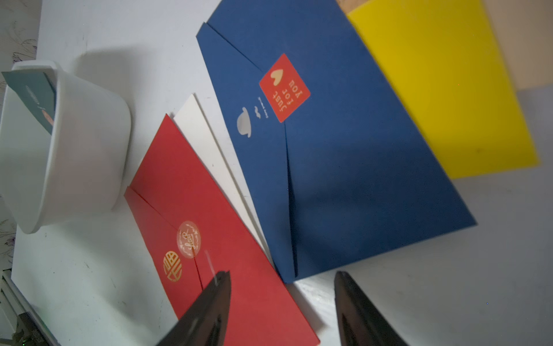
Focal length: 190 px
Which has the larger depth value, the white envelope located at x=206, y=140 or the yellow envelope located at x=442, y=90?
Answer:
The white envelope
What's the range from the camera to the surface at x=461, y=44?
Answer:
About 0.089 m
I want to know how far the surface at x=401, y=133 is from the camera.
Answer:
About 0.098 m
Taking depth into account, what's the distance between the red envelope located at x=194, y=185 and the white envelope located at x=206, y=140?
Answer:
About 0.040 m
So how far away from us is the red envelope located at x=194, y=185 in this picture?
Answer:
About 0.178 m
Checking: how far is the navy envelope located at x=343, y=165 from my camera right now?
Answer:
About 0.112 m
